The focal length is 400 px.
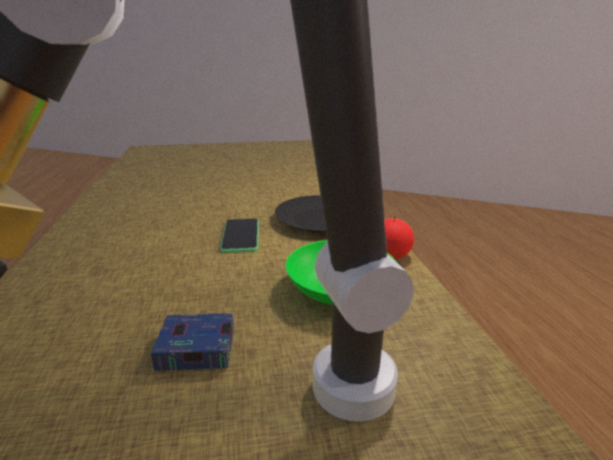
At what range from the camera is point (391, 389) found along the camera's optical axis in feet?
1.36

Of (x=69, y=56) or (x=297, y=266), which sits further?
(x=297, y=266)

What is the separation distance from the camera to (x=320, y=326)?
558 mm

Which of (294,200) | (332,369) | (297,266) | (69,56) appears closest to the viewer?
(69,56)

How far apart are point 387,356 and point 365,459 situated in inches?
4.38

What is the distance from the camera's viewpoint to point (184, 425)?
1.349 feet

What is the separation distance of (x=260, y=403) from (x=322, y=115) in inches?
12.34

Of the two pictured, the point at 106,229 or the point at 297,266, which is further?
the point at 106,229

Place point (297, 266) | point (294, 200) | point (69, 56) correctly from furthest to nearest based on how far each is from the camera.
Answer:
point (294, 200), point (297, 266), point (69, 56)

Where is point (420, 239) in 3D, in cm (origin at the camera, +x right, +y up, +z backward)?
(67.9, -5.7, -239.6)

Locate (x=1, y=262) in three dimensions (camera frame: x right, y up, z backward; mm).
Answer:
(-202, -21, -265)

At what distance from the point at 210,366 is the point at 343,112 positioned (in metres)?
0.34

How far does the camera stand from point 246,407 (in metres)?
0.43

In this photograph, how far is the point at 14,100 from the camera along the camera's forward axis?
0.848ft

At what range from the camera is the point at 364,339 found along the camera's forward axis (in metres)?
0.39

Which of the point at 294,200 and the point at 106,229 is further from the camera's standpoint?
the point at 294,200

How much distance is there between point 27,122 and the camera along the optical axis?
27.1 centimetres

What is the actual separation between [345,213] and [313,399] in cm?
23.0

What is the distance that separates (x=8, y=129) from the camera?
0.862 ft

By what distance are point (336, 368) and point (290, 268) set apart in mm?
232

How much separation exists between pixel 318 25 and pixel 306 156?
1.16 meters

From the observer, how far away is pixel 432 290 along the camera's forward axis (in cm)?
64.4

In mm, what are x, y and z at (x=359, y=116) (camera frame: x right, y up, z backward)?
(40, 84, -299)
